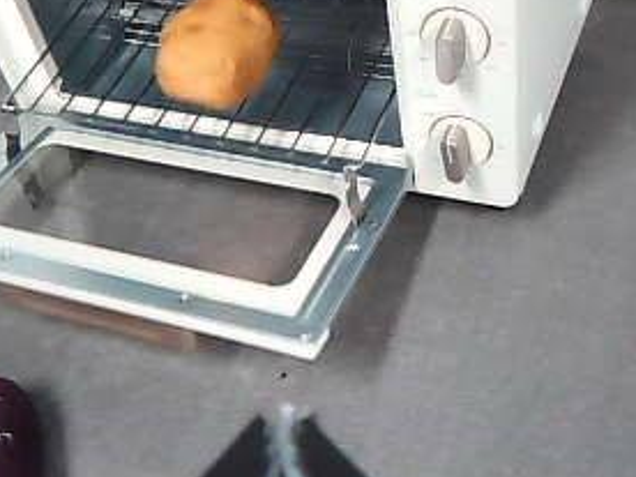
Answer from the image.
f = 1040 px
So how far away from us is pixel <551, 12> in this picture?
around 60.3cm

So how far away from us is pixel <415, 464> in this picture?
around 55.6cm

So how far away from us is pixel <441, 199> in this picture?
around 67.9cm

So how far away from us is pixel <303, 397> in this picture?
around 59.4cm

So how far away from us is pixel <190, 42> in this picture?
around 60.1cm

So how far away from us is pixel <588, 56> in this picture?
around 74.8cm

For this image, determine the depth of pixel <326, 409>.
around 58.7cm

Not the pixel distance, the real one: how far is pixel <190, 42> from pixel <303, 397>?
around 21.5cm

